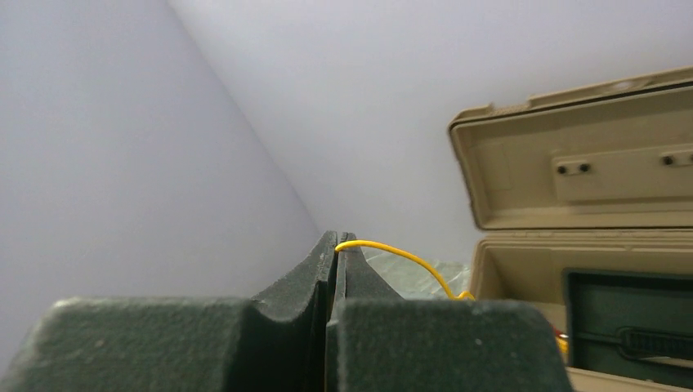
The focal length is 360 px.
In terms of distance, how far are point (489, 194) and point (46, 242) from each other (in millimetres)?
777

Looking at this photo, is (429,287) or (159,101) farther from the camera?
(429,287)

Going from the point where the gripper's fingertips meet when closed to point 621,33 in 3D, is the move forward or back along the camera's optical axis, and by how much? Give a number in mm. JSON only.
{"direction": "forward", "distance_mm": 278}

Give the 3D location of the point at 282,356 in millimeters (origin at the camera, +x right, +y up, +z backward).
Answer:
(-10, -23, -50)

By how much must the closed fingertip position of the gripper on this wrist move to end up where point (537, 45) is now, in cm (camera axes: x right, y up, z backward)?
(25.8, 22.2, -33.1)

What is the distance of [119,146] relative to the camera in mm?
690

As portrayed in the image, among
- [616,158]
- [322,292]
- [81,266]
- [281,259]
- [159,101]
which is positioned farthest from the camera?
[281,259]

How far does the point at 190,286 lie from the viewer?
79.7 cm

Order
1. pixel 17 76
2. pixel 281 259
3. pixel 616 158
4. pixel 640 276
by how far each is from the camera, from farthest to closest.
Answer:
pixel 281 259 → pixel 17 76 → pixel 640 276 → pixel 616 158

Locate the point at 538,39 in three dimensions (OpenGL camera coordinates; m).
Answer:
(0.252, 0.210, -0.476)

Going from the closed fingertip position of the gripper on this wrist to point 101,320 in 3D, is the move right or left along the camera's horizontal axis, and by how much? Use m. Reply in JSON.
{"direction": "left", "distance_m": 0.017}

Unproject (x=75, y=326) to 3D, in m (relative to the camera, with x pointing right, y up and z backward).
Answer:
(-0.025, -0.012, -0.032)

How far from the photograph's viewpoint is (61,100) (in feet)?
2.037

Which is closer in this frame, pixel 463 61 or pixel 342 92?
pixel 463 61

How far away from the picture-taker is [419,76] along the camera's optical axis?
23.61 inches

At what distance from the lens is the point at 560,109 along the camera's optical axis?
46.6 centimetres

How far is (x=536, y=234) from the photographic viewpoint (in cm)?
59.9

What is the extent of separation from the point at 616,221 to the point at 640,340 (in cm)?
17.5

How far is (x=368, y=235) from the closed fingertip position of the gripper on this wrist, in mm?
845

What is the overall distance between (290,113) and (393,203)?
1.055ft

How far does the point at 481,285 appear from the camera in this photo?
59.6 centimetres

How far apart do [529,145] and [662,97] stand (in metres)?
0.163

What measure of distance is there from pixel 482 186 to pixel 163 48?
714 millimetres

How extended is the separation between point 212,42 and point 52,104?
33.4 cm

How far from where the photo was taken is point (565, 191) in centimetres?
55.1

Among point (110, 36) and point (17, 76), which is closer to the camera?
point (17, 76)

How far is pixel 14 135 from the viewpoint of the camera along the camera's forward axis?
0.574 m
